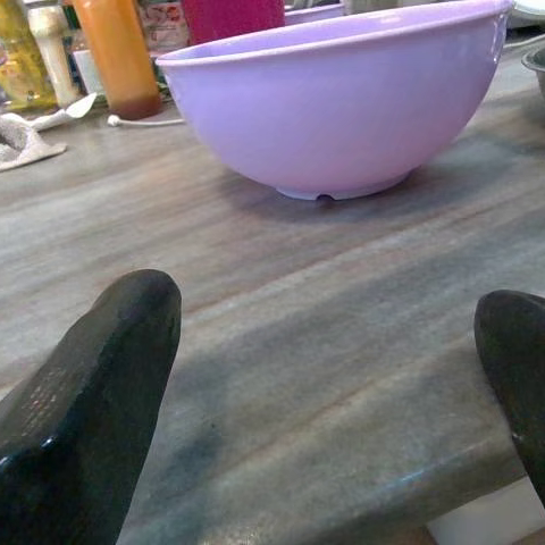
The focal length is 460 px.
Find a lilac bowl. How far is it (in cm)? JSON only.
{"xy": [333, 107], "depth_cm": 14.7}
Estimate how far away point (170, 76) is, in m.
0.17
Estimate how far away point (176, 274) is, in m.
0.16
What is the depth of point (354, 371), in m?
0.11
